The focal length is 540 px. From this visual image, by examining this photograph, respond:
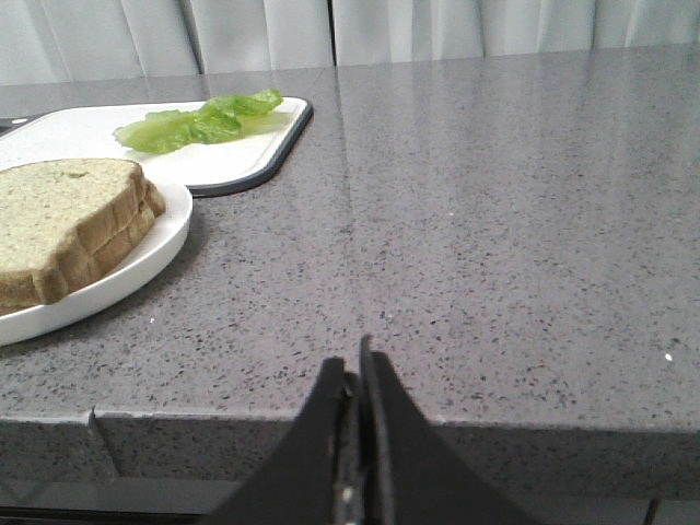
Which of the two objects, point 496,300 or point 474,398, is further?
point 496,300

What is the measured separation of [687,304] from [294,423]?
21.8 cm

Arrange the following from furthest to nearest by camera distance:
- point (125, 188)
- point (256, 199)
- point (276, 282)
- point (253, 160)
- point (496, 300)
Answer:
point (253, 160), point (256, 199), point (125, 188), point (276, 282), point (496, 300)

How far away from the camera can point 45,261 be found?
0.790 ft

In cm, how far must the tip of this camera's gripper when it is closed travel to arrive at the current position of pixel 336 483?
4.7

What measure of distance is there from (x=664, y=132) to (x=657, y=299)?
0.779 feet

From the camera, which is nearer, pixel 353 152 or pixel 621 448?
pixel 621 448

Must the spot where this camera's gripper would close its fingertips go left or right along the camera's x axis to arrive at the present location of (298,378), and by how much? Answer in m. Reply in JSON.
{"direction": "left", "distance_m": 0.023}

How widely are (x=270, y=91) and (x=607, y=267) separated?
0.351 meters

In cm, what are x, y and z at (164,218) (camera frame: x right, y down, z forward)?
(-11.1, -1.9, 32.8)

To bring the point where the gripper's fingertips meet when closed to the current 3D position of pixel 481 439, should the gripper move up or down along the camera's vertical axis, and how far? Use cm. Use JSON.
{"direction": "down", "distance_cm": 3.5}

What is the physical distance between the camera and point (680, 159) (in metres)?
0.377

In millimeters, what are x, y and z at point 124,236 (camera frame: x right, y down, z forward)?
(-123, -7, 298)

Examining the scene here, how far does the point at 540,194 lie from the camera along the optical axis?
1.137ft

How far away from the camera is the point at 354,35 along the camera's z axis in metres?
0.733

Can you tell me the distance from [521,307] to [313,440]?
18.5 cm

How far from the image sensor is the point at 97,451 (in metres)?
0.214

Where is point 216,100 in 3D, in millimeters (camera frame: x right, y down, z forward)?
(-118, -136, 489)

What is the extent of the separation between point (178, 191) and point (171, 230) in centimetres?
4.1

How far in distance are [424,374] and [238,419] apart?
2.90 inches

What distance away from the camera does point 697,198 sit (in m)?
0.323

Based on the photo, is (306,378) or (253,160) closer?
(306,378)

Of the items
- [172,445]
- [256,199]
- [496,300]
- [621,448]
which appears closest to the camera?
[621,448]

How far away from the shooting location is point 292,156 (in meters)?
0.449

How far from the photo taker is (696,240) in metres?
0.283

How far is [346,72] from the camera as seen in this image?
2.342 ft

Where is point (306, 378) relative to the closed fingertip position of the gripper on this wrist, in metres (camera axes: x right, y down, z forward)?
(-0.019, 0.020, 0.100)
